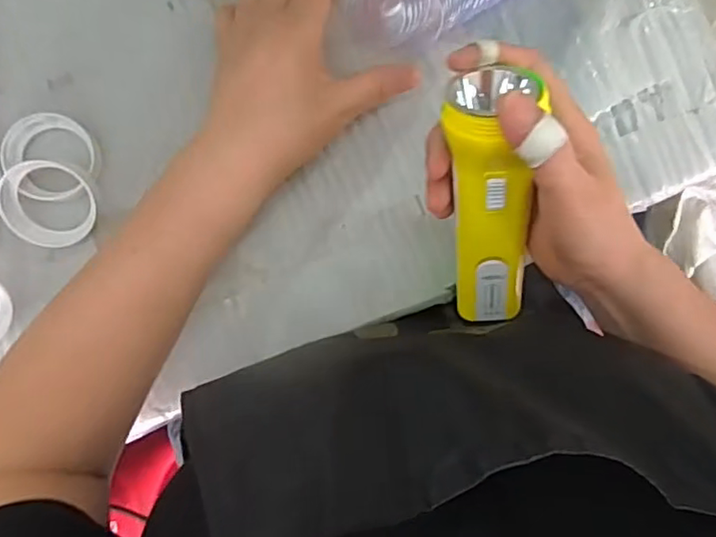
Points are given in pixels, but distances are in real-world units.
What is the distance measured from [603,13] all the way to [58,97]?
36.7 cm

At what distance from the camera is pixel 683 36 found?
39.4cm

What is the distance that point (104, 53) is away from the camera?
39.5cm

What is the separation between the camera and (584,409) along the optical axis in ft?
0.717

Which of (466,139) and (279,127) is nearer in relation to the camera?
(466,139)

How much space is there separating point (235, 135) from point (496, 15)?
0.661ft

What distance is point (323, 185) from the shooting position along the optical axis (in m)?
0.394

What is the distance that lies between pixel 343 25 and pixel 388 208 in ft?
0.402

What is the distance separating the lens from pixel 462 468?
0.198 m

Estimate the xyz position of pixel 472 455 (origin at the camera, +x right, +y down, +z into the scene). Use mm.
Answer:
(40, 64, 199)

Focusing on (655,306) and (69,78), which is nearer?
(655,306)

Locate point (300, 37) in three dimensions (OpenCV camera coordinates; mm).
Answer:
(-30, -127, 328)

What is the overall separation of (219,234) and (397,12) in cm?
18.8

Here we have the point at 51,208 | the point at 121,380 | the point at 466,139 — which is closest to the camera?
the point at 466,139

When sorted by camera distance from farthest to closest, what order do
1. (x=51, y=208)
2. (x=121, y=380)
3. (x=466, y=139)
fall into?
(x=51, y=208)
(x=121, y=380)
(x=466, y=139)

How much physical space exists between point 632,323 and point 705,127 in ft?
0.575

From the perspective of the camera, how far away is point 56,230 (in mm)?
389

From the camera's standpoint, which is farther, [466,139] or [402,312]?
[402,312]

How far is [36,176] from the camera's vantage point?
15.32 inches

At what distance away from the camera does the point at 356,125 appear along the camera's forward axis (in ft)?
1.298

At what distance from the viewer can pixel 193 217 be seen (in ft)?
1.069

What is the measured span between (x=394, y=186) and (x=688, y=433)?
9.25 inches

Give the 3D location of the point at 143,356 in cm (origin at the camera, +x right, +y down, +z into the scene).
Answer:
(-11.3, 4.7, 32.9)
